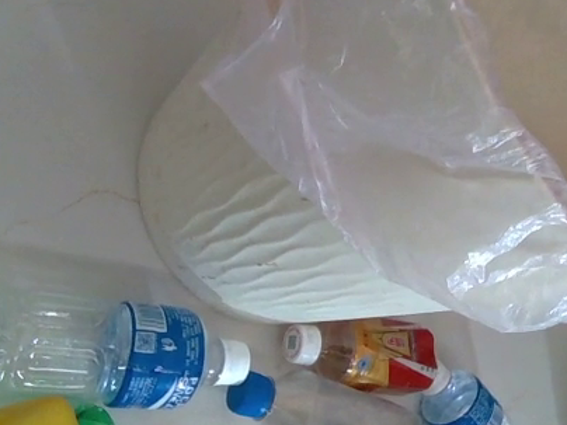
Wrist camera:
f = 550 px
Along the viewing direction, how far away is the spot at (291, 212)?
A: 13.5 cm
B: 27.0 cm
B
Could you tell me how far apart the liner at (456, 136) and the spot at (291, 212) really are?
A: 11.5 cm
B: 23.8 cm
A
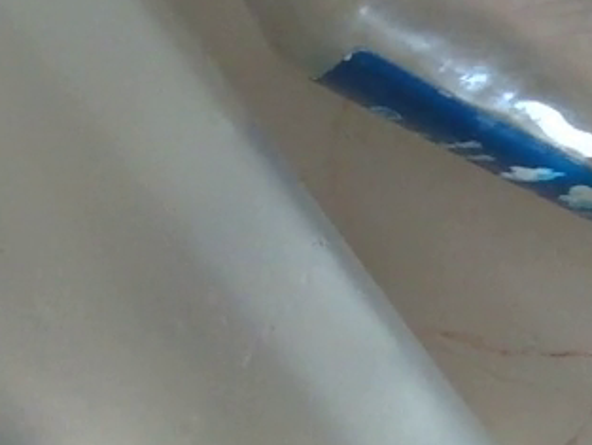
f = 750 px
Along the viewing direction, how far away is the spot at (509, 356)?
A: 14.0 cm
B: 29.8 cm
A
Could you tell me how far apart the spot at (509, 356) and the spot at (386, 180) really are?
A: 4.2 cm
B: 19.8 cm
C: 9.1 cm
A
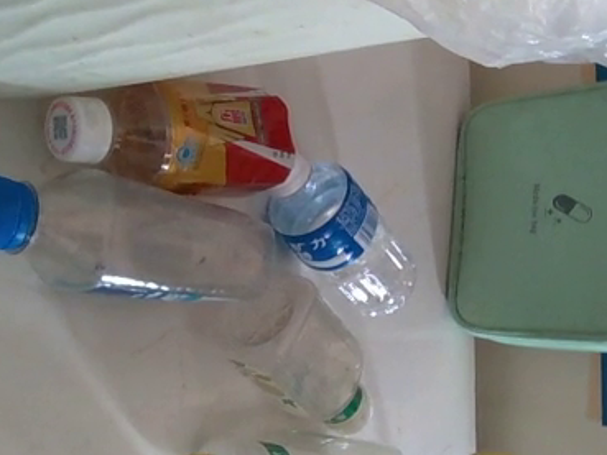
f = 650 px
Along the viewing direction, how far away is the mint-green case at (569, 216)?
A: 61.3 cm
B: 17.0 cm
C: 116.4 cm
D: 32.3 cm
A
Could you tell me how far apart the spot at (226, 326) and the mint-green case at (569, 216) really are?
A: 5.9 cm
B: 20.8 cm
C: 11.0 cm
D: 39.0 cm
D
